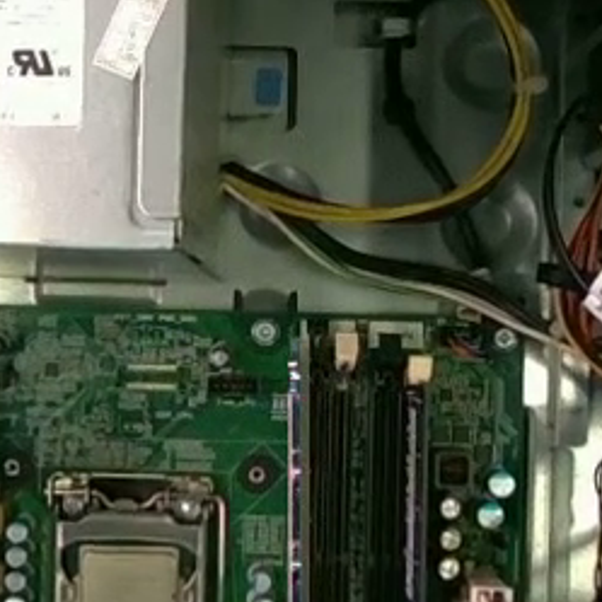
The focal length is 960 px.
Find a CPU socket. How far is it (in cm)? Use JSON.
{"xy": [134, 542], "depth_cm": 28.9}
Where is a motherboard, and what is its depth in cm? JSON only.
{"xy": [42, 516], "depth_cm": 29.2}
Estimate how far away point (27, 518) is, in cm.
29.2
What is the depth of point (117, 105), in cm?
15.1
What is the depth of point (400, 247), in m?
0.296
